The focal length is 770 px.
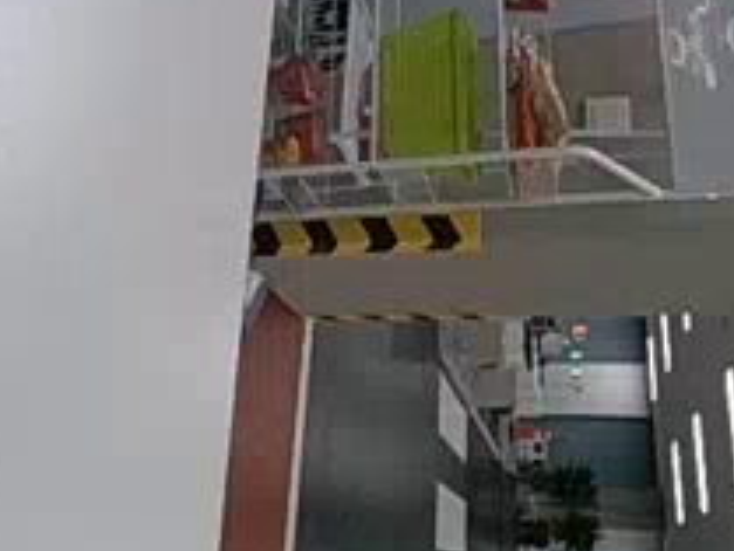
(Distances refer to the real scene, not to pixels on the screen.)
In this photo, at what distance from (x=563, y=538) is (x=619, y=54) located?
8.797 meters

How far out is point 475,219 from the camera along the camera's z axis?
233.2 cm

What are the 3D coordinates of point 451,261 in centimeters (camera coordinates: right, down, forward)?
(26.3, -4.7, 252.7)

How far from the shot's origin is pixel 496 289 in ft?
9.032

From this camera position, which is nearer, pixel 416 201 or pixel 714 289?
pixel 416 201

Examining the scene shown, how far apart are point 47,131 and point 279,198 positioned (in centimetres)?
156.6

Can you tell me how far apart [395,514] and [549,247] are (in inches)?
111.79

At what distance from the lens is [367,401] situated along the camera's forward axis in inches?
165.05

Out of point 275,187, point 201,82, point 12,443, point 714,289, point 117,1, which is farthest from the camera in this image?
point 714,289

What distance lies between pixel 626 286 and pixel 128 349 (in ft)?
8.000

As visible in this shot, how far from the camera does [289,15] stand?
2.323m

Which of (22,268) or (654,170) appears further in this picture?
(654,170)

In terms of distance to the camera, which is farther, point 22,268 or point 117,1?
point 117,1

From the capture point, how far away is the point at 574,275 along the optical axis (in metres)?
2.585

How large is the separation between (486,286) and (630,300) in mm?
501

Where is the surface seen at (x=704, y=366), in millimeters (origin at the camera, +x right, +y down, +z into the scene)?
(3414, 932, 8266)

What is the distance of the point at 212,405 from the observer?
47.9cm

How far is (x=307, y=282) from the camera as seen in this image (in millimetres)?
2805

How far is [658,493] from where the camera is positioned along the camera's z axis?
9.543 metres

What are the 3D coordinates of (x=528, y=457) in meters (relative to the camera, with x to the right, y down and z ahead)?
(1.960, 2.262, 9.799)

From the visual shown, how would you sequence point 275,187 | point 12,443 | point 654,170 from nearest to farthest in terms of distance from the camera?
point 12,443, point 275,187, point 654,170

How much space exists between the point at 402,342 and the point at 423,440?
945 mm

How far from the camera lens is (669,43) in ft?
6.090
